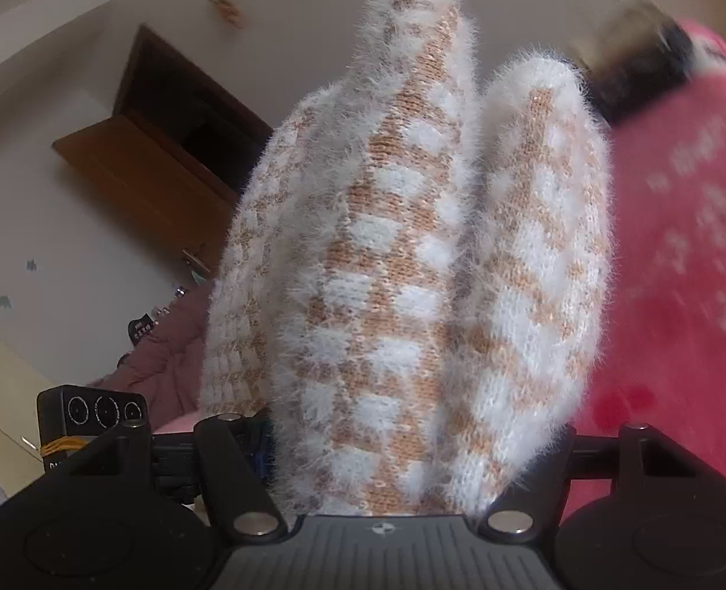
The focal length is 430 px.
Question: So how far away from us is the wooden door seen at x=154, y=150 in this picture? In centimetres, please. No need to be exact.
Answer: Its depth is about 237 centimetres.

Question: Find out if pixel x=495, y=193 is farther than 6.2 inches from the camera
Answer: no

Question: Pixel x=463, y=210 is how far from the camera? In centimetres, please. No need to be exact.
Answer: Depth: 8 centimetres.

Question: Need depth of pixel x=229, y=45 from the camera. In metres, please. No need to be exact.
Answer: The depth is 1.79 metres.

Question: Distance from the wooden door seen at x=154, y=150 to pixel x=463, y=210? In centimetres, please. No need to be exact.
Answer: About 277 centimetres apart.

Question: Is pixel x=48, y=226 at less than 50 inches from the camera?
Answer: no

